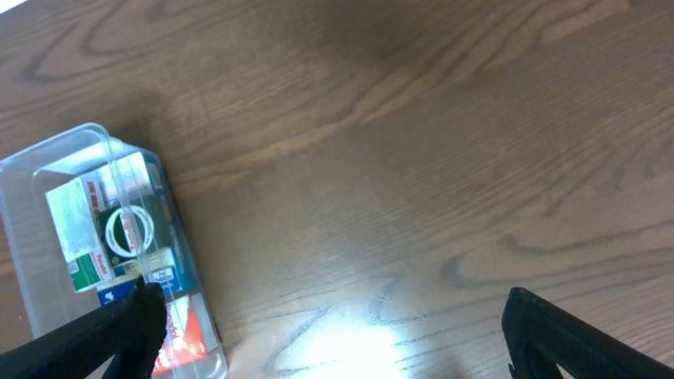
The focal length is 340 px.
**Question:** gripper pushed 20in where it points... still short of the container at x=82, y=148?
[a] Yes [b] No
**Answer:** [b]

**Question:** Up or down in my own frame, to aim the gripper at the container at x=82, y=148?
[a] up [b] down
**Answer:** [b]

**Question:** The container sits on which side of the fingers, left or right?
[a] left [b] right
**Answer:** [a]

